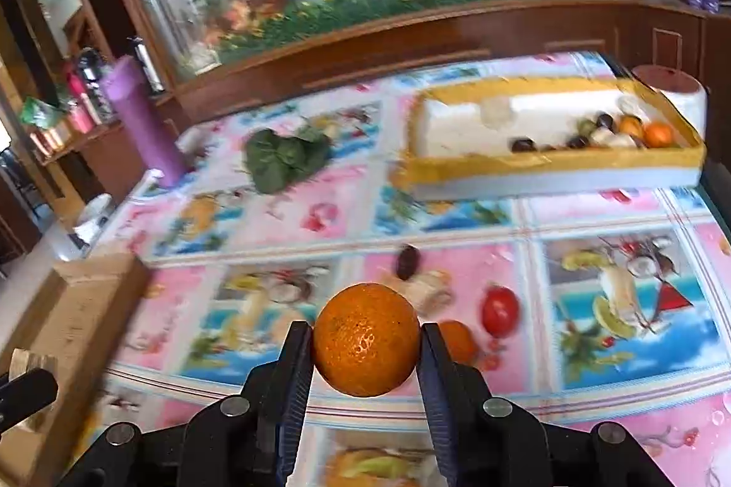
[request] How far does the yellow-rimmed box lie from the point of view of this shot?
[reply] 28.9 cm
[request] Jaw opening for the orange?
[reply] 3.2 cm
[request] Can you measure the orange at (x=365, y=339) to the yellow-rimmed box at (x=550, y=163)?
[reply] 25.4 cm
